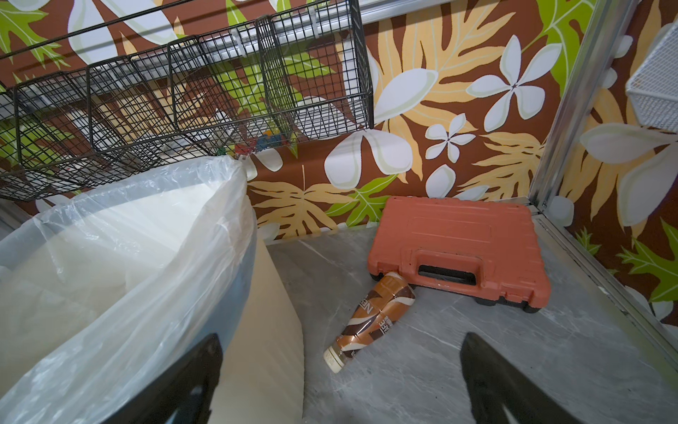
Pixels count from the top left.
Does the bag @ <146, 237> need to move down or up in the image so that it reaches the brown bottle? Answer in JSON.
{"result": "down"}
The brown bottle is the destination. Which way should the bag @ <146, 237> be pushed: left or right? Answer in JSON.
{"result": "right"}
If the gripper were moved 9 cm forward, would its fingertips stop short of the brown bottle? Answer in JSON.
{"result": true}
